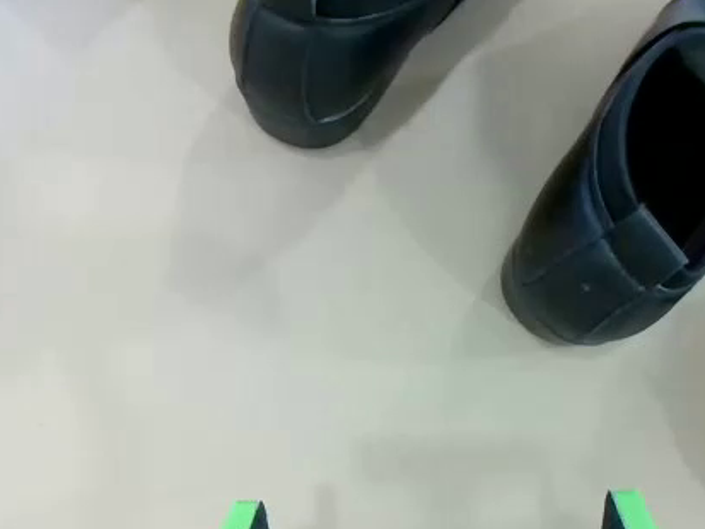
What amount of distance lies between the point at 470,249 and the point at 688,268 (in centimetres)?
10.6

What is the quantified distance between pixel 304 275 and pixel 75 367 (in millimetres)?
111

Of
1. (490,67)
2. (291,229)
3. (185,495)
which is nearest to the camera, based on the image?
(185,495)

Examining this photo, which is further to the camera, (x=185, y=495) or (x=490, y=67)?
(x=490, y=67)

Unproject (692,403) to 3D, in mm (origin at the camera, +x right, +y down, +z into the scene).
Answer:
(162, 64, 259)

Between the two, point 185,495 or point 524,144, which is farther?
point 524,144

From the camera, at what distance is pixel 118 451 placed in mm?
247

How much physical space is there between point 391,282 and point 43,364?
162 millimetres

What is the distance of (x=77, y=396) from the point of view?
0.827 feet

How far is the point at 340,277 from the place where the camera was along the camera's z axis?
26.9cm

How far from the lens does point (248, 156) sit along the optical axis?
28.2 cm

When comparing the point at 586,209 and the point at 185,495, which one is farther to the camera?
the point at 185,495

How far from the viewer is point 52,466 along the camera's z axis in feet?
0.800

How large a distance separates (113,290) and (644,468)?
0.255m

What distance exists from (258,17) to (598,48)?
191 millimetres

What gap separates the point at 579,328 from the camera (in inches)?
9.27

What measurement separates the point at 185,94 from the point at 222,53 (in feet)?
0.093

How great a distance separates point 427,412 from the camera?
0.837 ft

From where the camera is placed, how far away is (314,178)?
280 millimetres

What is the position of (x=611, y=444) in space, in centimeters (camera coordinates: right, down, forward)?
(11.7, 8.0, 25.3)

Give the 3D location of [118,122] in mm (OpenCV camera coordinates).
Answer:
(-115, -71, 285)

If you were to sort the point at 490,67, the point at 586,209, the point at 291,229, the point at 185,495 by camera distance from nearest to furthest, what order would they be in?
the point at 586,209, the point at 185,495, the point at 291,229, the point at 490,67

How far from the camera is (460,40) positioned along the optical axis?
0.993ft
